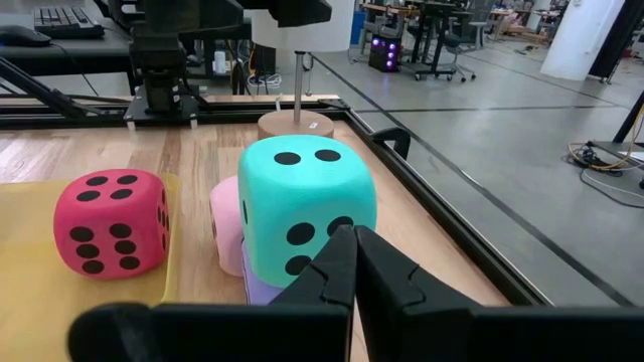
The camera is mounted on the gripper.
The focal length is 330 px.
the on-screen vertical direction for getting the pink die at pixel (111,216) to the yellow tray at pixel (47,295) is down
Since the cyan die at pixel (307,190) won't move, the yellow tray at pixel (47,295) must go to the right in the image to meet it.
In order to be centred horizontally, the pink die at pixel (111,216) would have to be shifted to the right.
